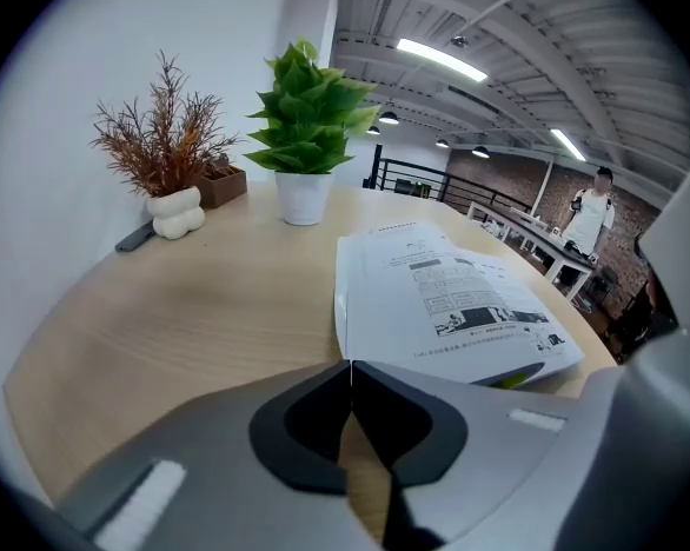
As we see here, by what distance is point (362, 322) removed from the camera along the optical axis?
0.503 feet

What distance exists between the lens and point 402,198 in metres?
0.705

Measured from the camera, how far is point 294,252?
0.250 meters

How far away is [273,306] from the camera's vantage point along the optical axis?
0.166m

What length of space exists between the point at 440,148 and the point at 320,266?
7.614 metres

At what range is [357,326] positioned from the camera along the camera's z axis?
0.493ft

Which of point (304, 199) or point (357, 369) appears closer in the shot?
point (357, 369)

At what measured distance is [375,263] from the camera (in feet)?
0.731

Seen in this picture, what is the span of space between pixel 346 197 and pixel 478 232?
45.1cm

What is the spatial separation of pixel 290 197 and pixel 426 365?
0.314m

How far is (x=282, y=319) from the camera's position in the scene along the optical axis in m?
0.155

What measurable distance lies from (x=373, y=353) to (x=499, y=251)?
1.549 feet

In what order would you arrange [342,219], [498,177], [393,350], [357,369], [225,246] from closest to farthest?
[357,369], [393,350], [225,246], [342,219], [498,177]

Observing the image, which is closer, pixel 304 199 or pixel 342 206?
pixel 304 199

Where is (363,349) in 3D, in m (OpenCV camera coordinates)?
(0.014, 0.059, 0.134)

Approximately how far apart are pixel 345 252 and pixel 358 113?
0.302 metres

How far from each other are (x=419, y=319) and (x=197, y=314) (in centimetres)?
21.0

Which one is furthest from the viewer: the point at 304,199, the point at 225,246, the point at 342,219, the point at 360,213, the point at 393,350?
the point at 360,213

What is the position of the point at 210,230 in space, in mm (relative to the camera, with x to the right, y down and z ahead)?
(-258, -87, 286)

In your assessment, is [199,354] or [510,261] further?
[510,261]

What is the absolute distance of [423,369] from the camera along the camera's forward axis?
0.121 metres

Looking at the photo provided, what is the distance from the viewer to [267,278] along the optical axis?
19.8cm

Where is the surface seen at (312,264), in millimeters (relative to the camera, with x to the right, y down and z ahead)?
(-43, -15, 230)
